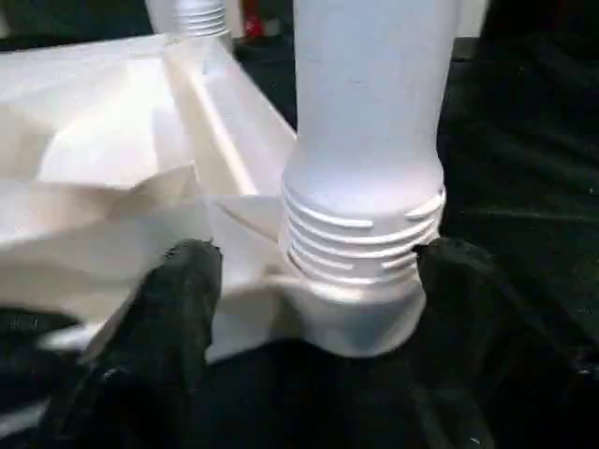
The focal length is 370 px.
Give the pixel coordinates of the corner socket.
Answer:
(360,318)

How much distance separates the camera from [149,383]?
5.9 centimetres
